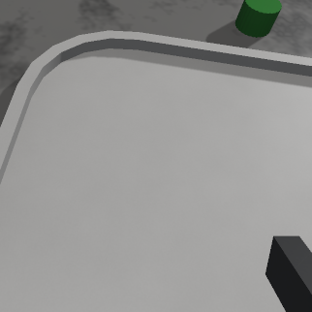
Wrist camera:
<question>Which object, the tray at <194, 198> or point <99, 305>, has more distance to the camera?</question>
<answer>the tray at <194, 198></answer>
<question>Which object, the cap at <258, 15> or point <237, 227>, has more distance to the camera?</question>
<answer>the cap at <258, 15></answer>
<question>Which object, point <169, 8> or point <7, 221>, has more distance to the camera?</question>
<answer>point <169, 8></answer>
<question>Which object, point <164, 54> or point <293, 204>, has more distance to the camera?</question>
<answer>point <164, 54></answer>
